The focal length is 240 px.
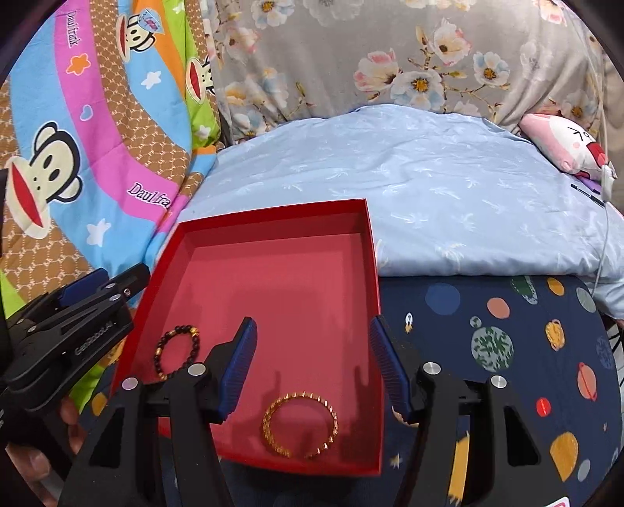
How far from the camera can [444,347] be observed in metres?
0.193

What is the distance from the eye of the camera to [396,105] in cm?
76.0

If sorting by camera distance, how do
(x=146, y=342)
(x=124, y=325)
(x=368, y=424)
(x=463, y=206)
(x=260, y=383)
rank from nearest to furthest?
(x=124, y=325) → (x=368, y=424) → (x=260, y=383) → (x=146, y=342) → (x=463, y=206)

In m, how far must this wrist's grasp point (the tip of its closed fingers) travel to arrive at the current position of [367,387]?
0.087

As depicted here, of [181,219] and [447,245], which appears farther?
[181,219]

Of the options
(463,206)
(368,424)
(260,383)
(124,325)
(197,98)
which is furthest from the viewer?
(197,98)

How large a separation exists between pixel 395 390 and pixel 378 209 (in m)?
0.281

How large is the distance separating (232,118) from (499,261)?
1031mm

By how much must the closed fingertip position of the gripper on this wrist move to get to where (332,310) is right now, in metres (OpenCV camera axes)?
(0.016, 0.008, 0.094)

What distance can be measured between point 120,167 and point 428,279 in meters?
0.608

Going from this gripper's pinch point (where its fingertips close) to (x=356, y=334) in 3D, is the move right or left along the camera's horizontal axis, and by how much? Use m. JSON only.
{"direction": "right", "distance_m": 0.037}

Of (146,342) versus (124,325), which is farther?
(146,342)

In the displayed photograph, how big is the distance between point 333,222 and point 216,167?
20.84 inches

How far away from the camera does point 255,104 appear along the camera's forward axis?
2.759ft

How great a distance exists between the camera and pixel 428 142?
1.834 ft

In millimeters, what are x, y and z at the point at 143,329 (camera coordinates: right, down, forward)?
(-184, 72, 208)

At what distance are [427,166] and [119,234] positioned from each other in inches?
23.66

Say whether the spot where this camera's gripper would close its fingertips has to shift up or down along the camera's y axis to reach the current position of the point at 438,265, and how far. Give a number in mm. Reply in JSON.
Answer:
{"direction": "up", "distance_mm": 33}

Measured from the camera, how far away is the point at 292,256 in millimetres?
272

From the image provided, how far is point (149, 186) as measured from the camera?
1.341 feet

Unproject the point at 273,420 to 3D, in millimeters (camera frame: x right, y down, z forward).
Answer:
(-33, 128, 164)

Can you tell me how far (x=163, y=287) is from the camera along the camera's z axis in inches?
9.78

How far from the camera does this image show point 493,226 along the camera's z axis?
0.261 m

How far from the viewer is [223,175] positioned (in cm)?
55.1

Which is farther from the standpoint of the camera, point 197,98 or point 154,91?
point 197,98

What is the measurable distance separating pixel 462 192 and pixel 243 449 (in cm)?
45.0

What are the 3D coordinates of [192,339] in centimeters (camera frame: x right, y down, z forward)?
(-12.6, 8.0, 22.1)
